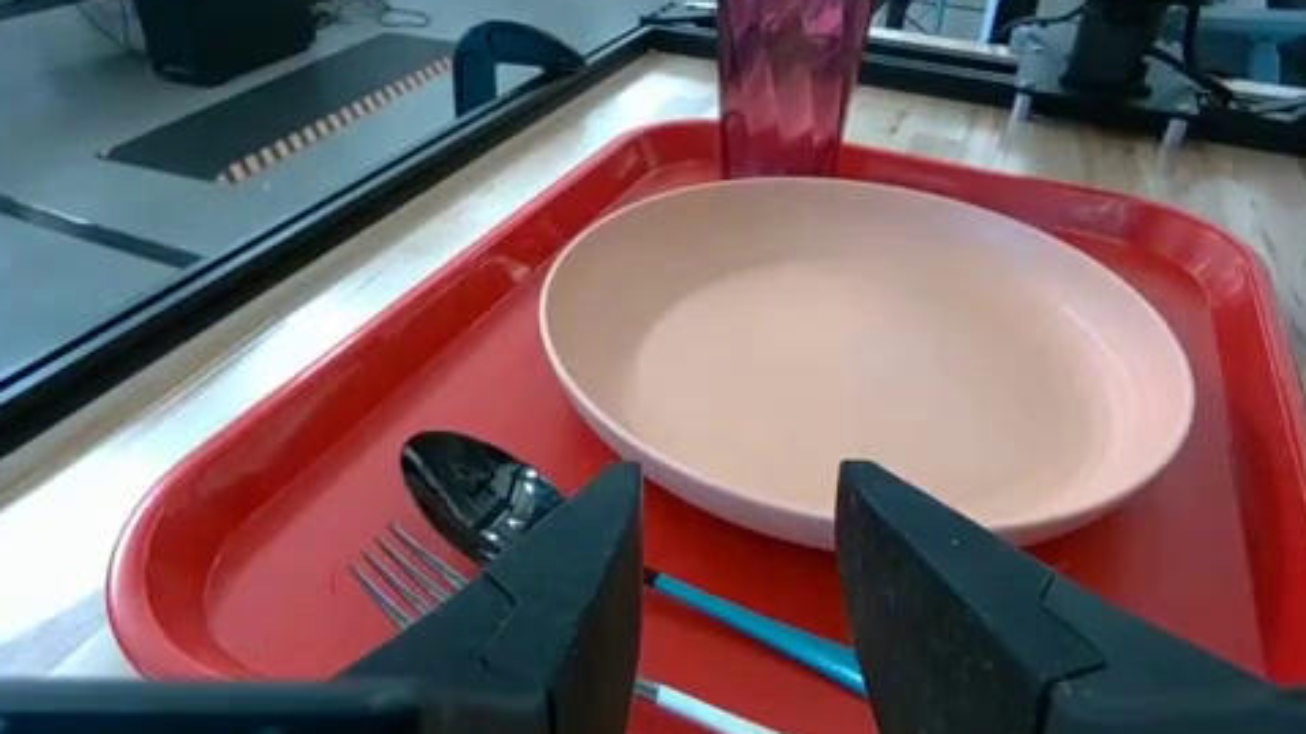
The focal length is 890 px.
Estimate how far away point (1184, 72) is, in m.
0.64
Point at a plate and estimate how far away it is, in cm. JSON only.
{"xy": [802, 326], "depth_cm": 39.6}
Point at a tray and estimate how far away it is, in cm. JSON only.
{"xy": [1220, 558], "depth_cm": 29.7}
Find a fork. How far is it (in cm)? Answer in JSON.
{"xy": [413, 571], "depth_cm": 27.9}
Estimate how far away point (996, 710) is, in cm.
6.7
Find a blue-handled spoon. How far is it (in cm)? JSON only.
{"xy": [481, 492], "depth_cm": 27.9}
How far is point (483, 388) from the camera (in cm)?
36.0
